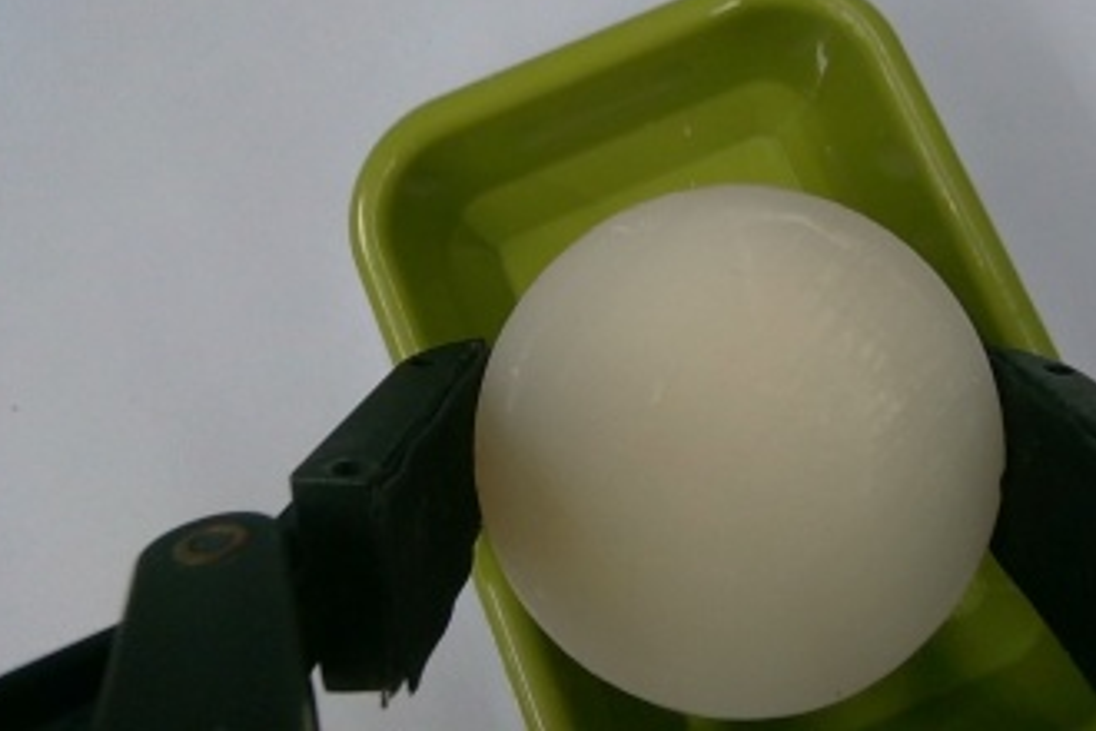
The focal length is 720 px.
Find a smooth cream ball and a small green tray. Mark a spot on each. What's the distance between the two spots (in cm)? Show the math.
Smooth cream ball: pixel (742, 440), depth ≈ 7.0 cm
Small green tray: pixel (748, 88), depth ≈ 13.1 cm
Offset across the image ≈ 5.5 cm
Depth offset = 13.1 − 7.0 = 6.1 cm
Total distance = √(offset across the image² + depth offset²) = √(5.5² + 6.1²) = 8.2 cm
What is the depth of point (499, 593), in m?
0.104
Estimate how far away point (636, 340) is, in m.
0.071
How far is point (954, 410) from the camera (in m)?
0.073
